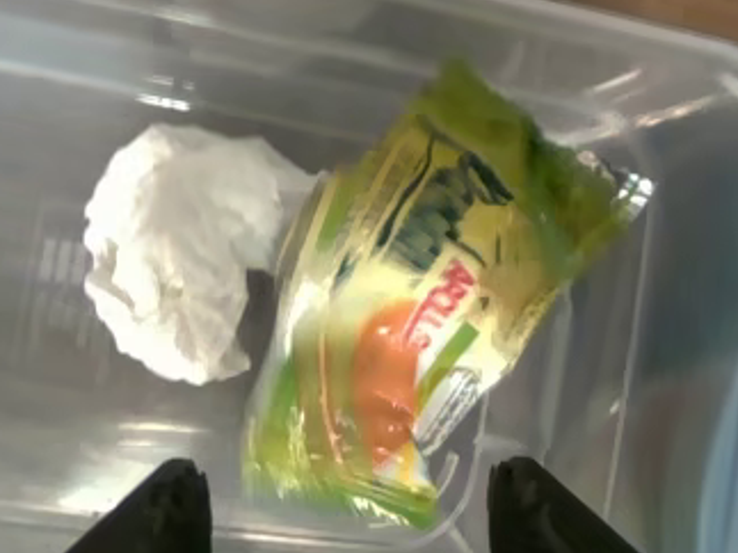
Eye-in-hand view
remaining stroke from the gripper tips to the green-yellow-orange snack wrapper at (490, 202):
7 cm.
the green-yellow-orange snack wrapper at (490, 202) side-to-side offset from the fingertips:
3 cm to the right.
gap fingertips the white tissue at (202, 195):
9 cm.
